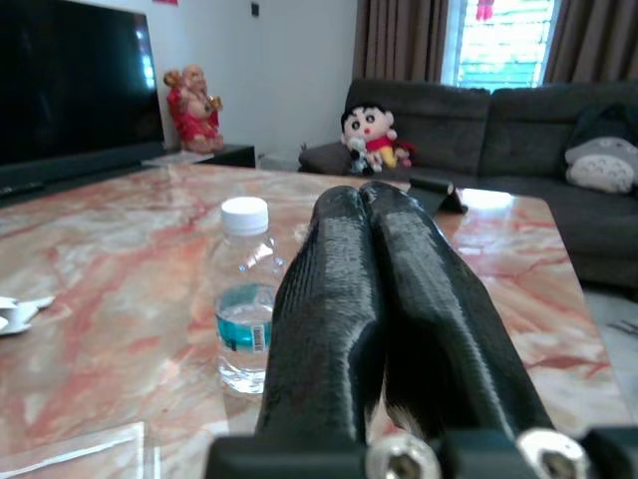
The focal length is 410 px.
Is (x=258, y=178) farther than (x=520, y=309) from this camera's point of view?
Yes

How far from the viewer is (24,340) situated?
13.42 inches

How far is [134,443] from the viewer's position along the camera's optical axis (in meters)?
0.25

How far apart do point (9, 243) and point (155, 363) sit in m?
0.39

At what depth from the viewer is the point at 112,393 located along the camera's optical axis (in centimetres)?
28.4

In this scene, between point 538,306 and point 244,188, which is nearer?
point 538,306

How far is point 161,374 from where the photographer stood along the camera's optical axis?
11.87 inches

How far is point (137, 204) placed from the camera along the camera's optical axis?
0.71 metres

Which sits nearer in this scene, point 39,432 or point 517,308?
point 39,432

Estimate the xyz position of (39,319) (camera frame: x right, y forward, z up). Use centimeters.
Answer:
(-26.2, 37.1, -7.8)

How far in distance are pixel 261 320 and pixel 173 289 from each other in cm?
20.0

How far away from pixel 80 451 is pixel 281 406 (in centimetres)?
24.7

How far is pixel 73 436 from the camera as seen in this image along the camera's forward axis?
0.822ft

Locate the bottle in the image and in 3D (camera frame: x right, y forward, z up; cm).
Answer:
(244, 299), at (-4.8, 25.5, -4.1)

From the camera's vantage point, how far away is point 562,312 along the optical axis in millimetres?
380

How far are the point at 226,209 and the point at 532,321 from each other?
29.7cm

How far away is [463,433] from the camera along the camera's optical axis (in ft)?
0.18

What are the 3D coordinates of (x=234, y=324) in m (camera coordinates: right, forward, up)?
(-0.054, 0.257, -0.057)
